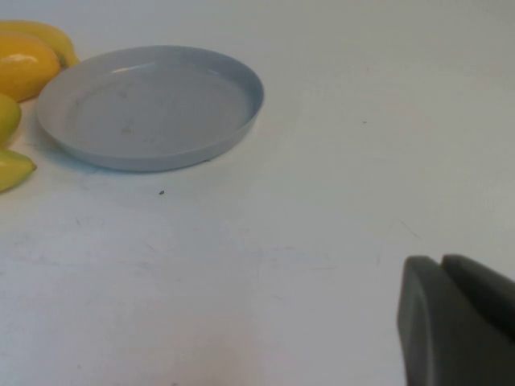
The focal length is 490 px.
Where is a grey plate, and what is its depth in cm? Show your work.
Location: (154, 105)
Opposite edges: (36, 119), (262, 100)
Size in the image = √((262 − 36)² + (119 − 100)²) = 227 px
Actual size ≈ 19.0 cm
Depth = focal length × actual size ÷ size in the image = 490 × 19.0 ÷ 227 = 41.0 cm
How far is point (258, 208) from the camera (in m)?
0.350
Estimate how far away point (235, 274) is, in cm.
30.3
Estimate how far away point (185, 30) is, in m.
0.584
